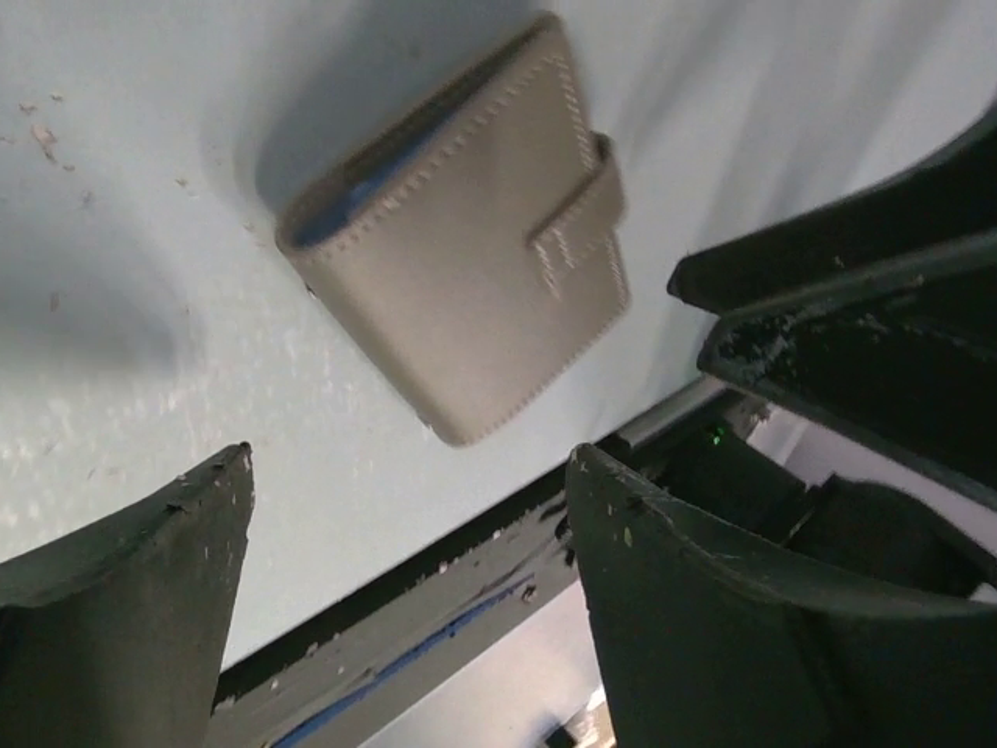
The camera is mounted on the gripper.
- How wide do my fingers need to spread to hold the card holder at (449, 240) in cm?
- 8.1 centimeters
- What's the z-distance of the card holder at (449, 240) from the camera in cm?
- 15.1 centimeters
